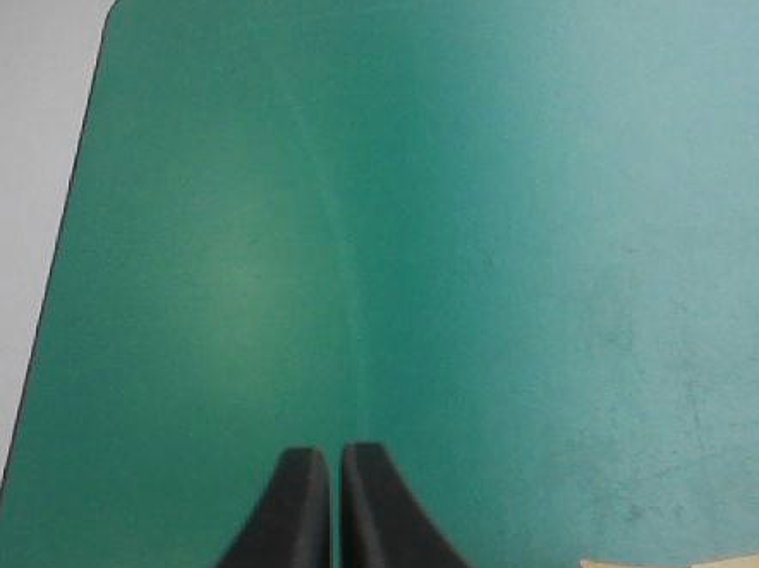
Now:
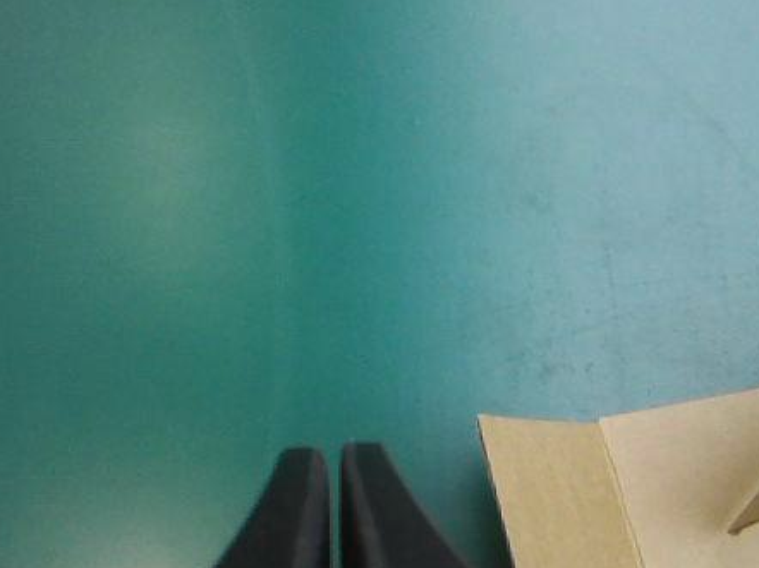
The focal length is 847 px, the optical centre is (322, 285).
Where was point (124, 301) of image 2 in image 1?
[210, 431]
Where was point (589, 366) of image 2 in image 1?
[679, 509]
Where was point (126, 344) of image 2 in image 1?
[211, 474]
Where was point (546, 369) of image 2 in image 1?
[634, 512]
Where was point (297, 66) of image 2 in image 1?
[378, 205]
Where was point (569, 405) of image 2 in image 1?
[659, 551]
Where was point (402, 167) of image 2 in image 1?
[481, 303]
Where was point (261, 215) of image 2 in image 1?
[343, 348]
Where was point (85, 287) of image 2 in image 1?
[173, 416]
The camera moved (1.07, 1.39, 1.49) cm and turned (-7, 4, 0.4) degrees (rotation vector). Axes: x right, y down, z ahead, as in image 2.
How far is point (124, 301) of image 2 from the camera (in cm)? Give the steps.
Same point in image 1: (210, 431)
Lens distortion: small
Without the rotation = (210, 431) rotated by (7, -4, -0.4) degrees = (152, 328)
Disparity in x = 152 - 124 = 28 px
Pixels from centre = 152 - 322 = -170 px
Depth = (focal length * move right - pixels from centre * move ahead) / disparity = (847 * 1.07 - (-170) * 1.49) / 28 = (906.29 - (-253.3)) / 28 = 1159.59 / 28 = 41.4 cm
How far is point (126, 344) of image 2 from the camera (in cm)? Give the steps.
Same point in image 1: (211, 474)
Lens distortion: small
Without the rotation = (211, 474) rotated by (7, -4, -0.4) degrees = (154, 370)
Disparity in x = 154 - 126 = 28 px
Pixels from centre = 154 - 322 = -168 px
Depth = (focal length * move right - pixels from centre * move ahead) / disparity = (847 * 1.07 - (-168) * 1.49) / 28 = (906.29 - (-250.32)) / 28 = 1156.61 / 28 = 41.3 cm
